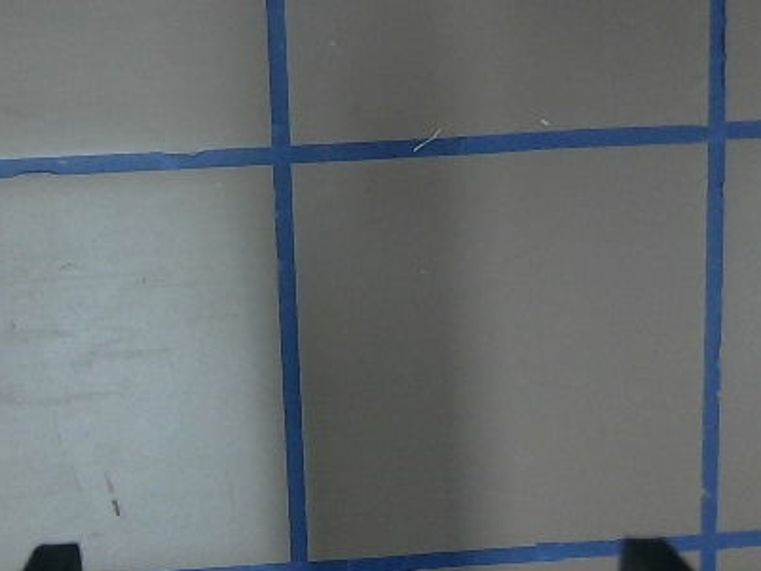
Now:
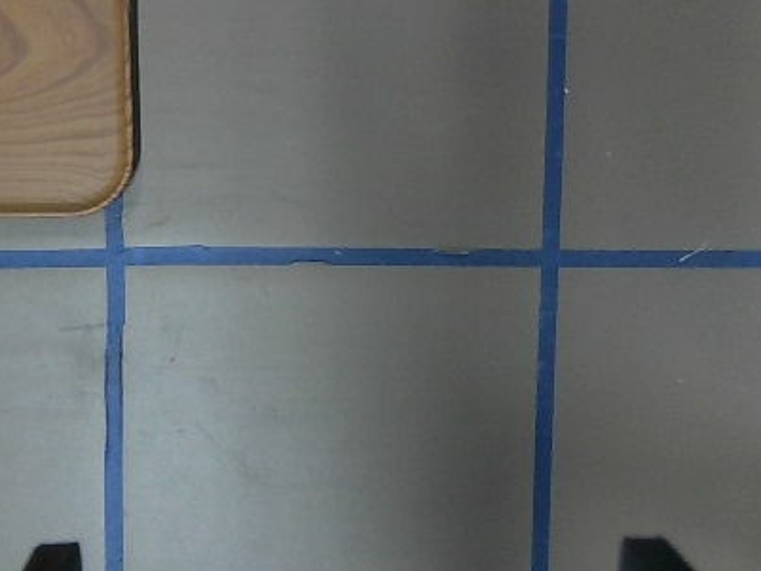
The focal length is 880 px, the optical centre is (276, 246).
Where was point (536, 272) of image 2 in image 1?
[268, 170]
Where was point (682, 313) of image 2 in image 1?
[418, 203]
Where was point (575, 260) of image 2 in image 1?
[307, 156]
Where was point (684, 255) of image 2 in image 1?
[417, 144]
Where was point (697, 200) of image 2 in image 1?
[426, 86]
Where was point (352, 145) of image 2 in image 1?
[67, 49]
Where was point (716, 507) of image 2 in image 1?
[466, 394]
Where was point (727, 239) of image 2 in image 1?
[460, 125]
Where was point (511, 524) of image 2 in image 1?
[262, 424]
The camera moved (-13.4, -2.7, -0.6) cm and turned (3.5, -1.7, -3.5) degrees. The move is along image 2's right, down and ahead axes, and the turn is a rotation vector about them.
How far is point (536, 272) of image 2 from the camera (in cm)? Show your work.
Match in image 1: (268, 170)
Lens distortion: small
Without the rotation = (268, 170) rotated by (-3.5, 1.7, 3.5) degrees = (297, 224)
Parallax in x = 297 - 536 = -239 px
Pixels from centre = 297 - 276 = 21 px
Depth = (focal length * move right - pixels from centre * move ahead) / parallax = (880 * (-13.4) - 21 * (-0.6)) / (-239) = (-11792 - (-12.6)) / (-239) = -11779.4 / (-239) = 49.3 cm
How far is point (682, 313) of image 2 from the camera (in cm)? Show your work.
Match in image 1: (418, 203)
Lens distortion: small
Without the rotation = (418, 203) rotated by (-3.5, 1.7, 3.5) degrees = (446, 266)
Parallax in x = 446 - 682 = -236 px
Pixels from centre = 446 - 276 = 170 px
Depth = (focal length * move right - pixels from centre * move ahead) / parallax = (880 * (-13.4) - 170 * (-0.6)) / (-236) = (-11792 - (-102)) / (-236) = -11690 / (-236) = 49.5 cm
